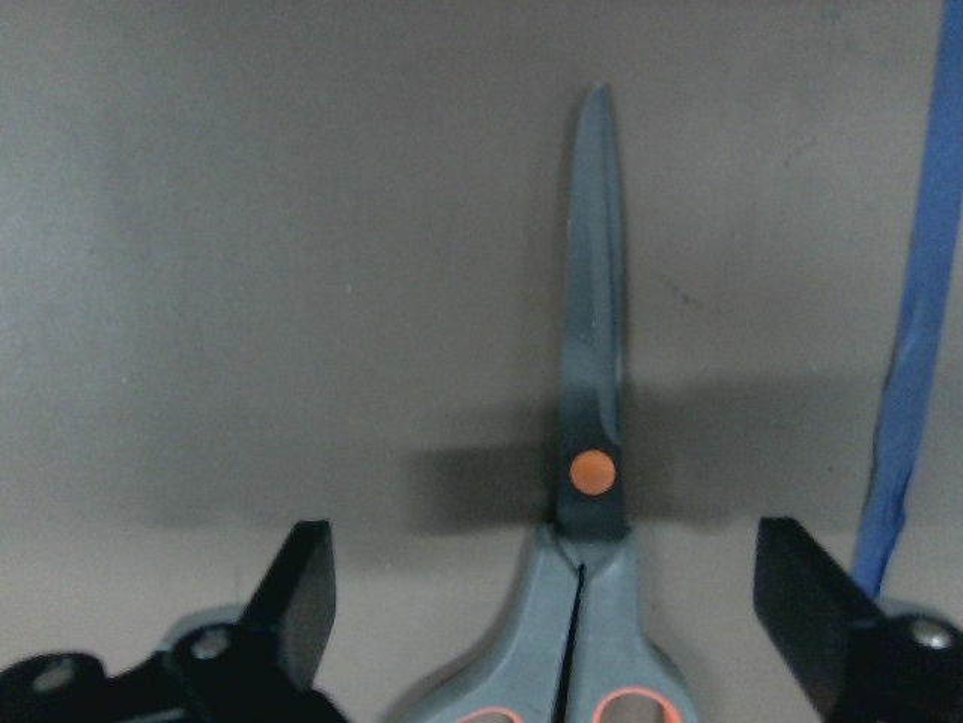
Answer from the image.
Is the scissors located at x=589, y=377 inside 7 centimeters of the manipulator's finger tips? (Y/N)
Y

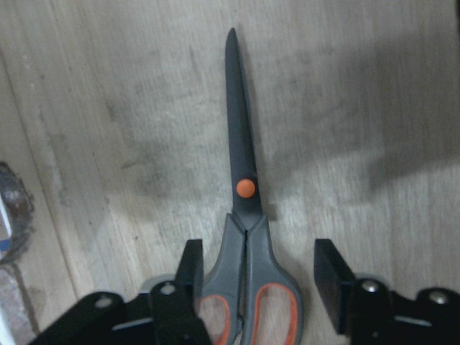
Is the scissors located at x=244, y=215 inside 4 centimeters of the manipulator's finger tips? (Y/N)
Y

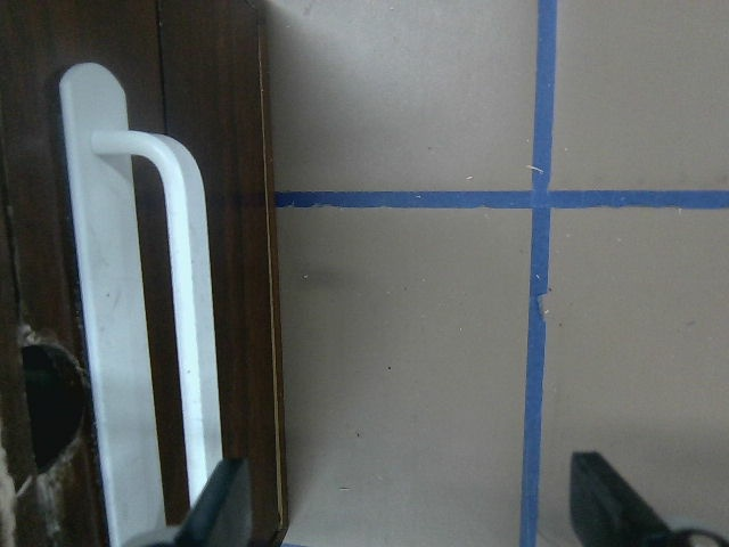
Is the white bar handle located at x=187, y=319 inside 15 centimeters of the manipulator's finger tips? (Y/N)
Y

